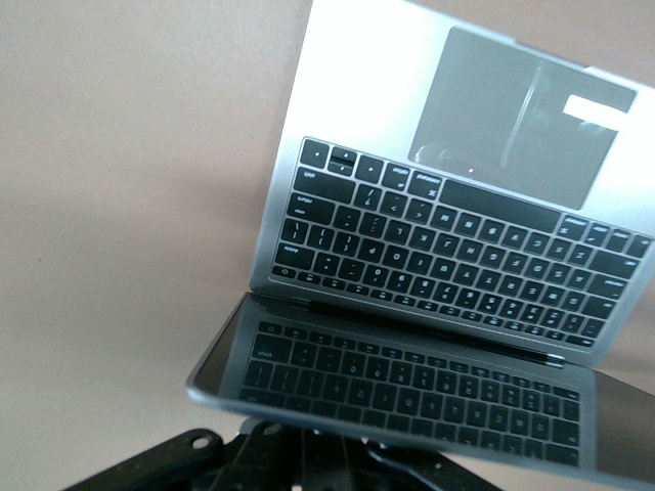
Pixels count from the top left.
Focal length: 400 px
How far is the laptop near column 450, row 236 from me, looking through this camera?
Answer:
I'd estimate 28.6 centimetres.
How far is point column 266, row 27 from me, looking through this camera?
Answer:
I'd estimate 24.1 centimetres.
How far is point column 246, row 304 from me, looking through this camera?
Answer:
I'd estimate 28.4 centimetres.
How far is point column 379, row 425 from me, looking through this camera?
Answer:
I'd estimate 22.3 centimetres.
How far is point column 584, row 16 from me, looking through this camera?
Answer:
I'd estimate 24.8 centimetres.
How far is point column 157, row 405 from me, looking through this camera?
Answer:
I'd estimate 33.1 centimetres.
